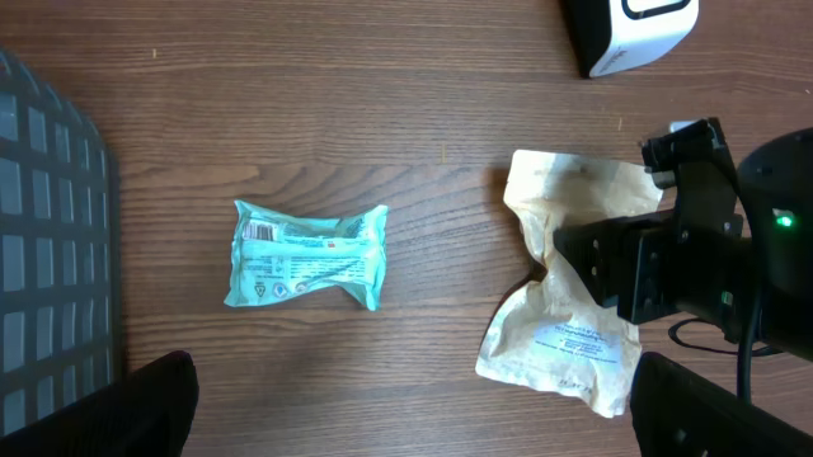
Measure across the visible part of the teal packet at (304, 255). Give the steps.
Physical size ~ 12.3 cm
Opposite edges: (232, 253), (385, 259)
Size in pixels = sqrt((385 - 232)**2 + (259 - 253)**2) = 153 px
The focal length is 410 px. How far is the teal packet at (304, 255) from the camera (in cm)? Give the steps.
Distance = focal length * physical size / size in pixels = 410 * 12.3 / 153 = 33.0 cm
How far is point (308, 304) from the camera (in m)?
0.35
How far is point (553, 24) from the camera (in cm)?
40.4
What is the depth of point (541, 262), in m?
0.37
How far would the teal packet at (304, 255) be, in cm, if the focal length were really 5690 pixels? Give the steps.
Distance = focal length * physical size / size in pixels = 5690 * 12.3 / 153 = 457.4 cm
